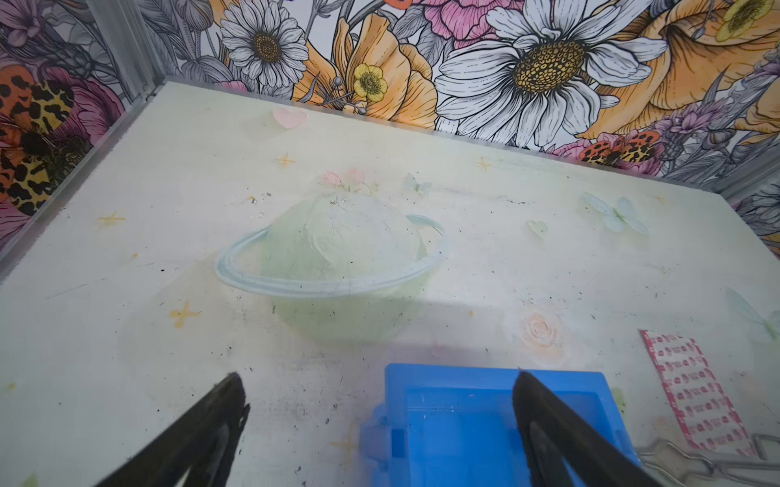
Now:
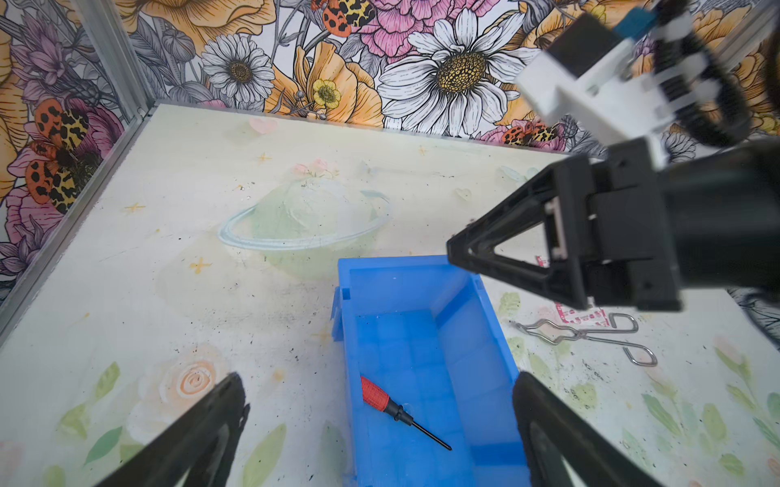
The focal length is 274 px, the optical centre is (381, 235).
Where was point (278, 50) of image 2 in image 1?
[315, 22]
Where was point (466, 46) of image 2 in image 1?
[563, 32]
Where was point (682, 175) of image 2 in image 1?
moved
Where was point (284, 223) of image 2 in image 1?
[304, 255]
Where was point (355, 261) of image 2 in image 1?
[415, 378]
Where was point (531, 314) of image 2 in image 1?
[643, 428]
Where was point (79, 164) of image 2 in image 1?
[57, 152]
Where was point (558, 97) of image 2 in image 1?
moved
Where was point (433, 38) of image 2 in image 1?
[520, 18]
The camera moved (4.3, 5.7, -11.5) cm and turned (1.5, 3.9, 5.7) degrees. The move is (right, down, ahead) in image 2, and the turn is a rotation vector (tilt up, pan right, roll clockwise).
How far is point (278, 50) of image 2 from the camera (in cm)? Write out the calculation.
Same point in image 1: (315, 22)
Lens distortion: small, but non-square pixels can throw off triangulation
Estimated depth ≈ 51.1 cm
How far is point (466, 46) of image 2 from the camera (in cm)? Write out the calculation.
Same point in image 1: (563, 32)
Lens distortion: small, but non-square pixels can throw off triangulation
Estimated depth ≈ 53.8 cm
